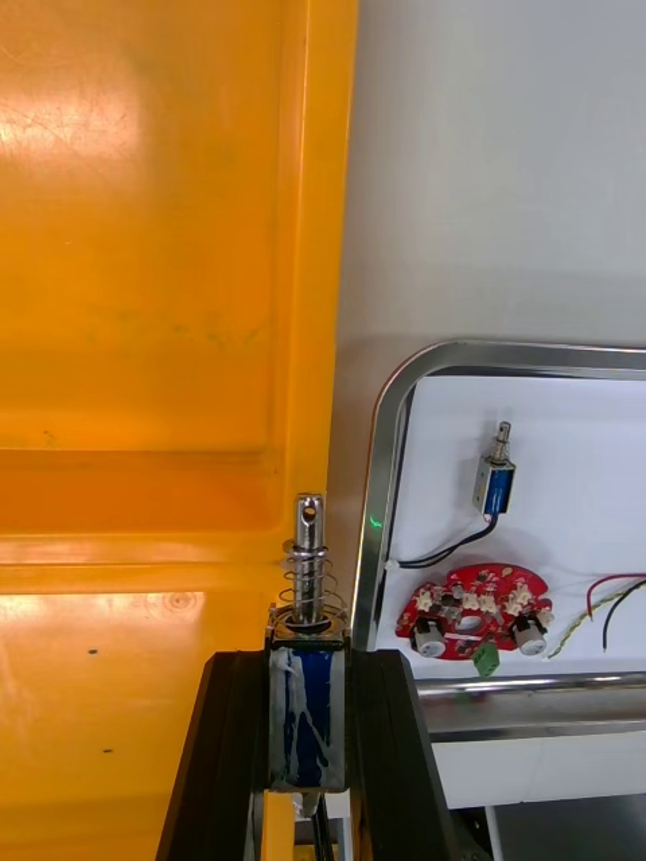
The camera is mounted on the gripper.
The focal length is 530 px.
Which border of the image, right or left, is nearer to the circuit board at (x=470, y=608)? Right.
Suppose a sheet of paper hides the photo's left half. Would most of the green connector be hidden? No.
If a hook dragged the circuit board at (x=470, y=608) horizontally until it lined up with the picture's centre, would it move left or right? Left.
